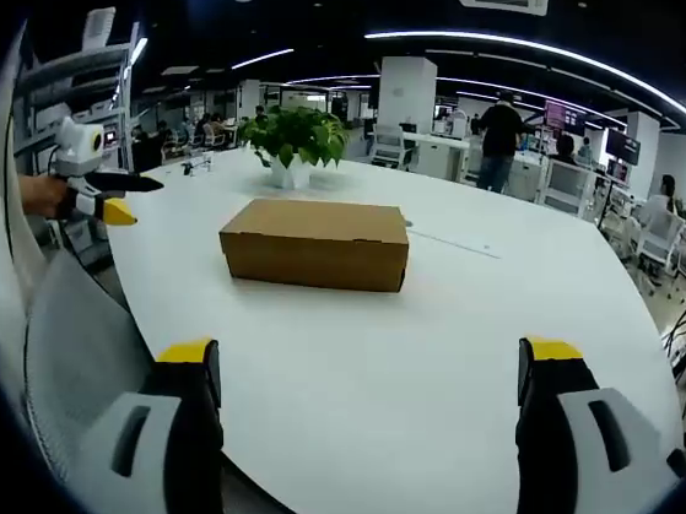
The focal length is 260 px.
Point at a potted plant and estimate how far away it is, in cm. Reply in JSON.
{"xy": [300, 136], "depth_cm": 76.6}
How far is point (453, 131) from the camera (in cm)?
512.8
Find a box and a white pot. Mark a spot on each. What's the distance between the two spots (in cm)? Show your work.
Box: pixel (281, 241), depth ≈ 36.8 cm
White pot: pixel (295, 178), depth ≈ 86.0 cm
Offset across the image ≈ 23.0 cm
Depth offset = 86.0 − 36.8 = 49.2 cm
Total distance = √(offset across the image² + depth offset²) = √(23.0² + 49.2²) = 54.3 cm
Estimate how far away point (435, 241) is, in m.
0.581
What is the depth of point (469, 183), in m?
3.005
